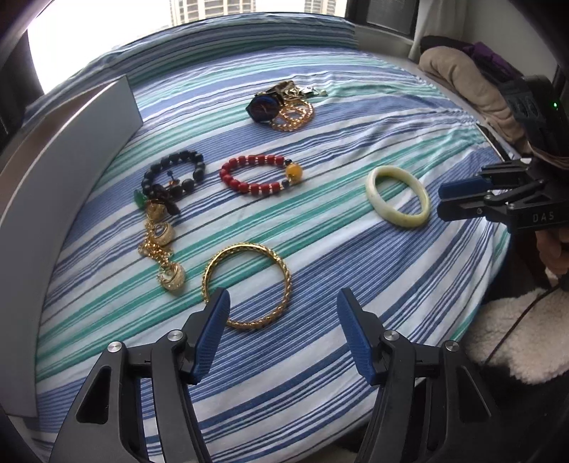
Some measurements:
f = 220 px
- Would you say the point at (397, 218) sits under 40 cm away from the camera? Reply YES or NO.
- YES
